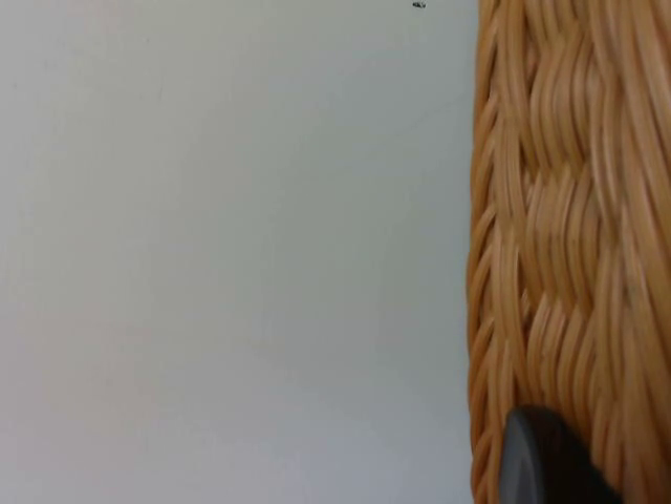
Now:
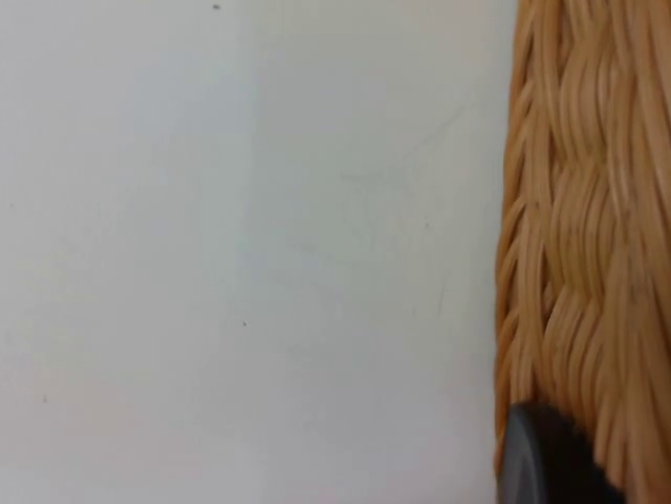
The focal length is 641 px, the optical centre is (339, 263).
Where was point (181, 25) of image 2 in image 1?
out of view
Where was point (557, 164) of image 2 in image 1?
moved
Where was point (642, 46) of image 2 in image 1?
moved
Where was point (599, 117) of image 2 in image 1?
moved
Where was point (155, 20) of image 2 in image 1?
out of view
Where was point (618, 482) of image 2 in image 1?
on the gripper
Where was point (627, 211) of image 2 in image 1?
moved
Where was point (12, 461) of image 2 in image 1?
out of view
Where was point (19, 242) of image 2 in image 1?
out of view
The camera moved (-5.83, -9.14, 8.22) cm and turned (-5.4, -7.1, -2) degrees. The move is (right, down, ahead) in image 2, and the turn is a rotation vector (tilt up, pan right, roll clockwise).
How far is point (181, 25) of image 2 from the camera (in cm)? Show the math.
Match in image 1: out of view, so can't triangulate
Estimated depth ≈ 13.9 cm
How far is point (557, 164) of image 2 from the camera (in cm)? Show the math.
Match in image 1: it moved, so can't triangulate
Estimated depth ≈ 10.6 cm
